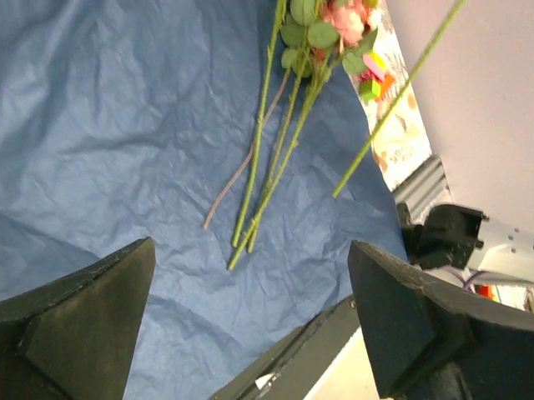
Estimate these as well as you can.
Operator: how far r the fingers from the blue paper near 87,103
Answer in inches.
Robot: 9.5 in from the fingertips.
